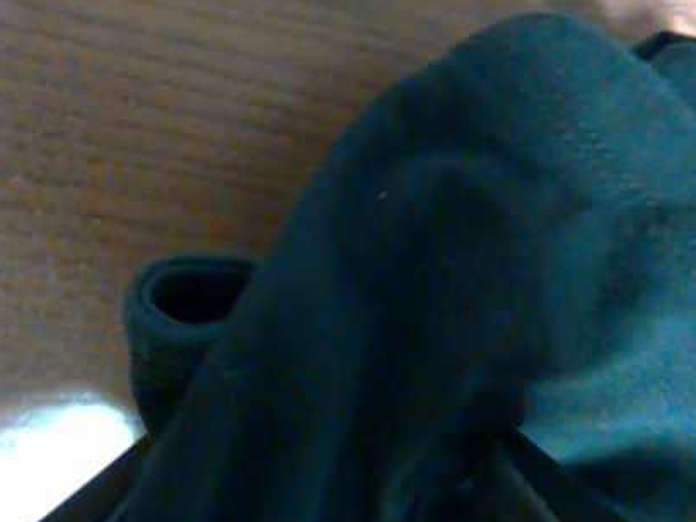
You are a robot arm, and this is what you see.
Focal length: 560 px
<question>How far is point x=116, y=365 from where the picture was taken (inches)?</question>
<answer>Somewhere near 4.0 inches.</answer>
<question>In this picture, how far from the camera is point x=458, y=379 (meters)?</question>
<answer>Roughly 0.083 meters.</answer>
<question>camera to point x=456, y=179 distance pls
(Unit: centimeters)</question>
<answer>About 9.2 centimeters.</answer>
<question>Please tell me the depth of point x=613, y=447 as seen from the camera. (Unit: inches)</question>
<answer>I'd estimate 3.8 inches.</answer>
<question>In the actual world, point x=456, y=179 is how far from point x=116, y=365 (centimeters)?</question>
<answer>About 7.0 centimeters, straight-line.</answer>
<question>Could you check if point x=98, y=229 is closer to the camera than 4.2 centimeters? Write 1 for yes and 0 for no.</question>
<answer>0</answer>
